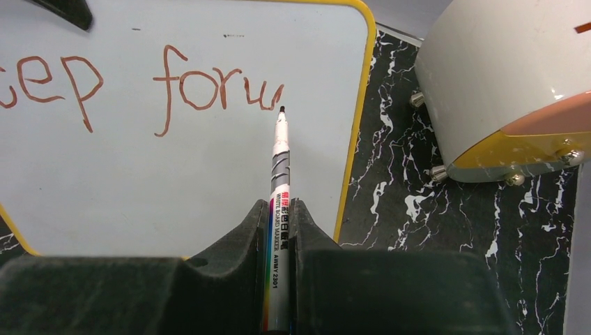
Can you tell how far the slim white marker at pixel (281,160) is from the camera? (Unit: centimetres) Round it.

16

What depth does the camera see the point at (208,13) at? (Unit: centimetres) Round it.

21

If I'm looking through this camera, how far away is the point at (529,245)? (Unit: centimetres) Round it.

43

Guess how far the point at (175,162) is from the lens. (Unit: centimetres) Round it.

28

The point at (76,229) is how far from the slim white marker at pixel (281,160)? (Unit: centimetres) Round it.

27

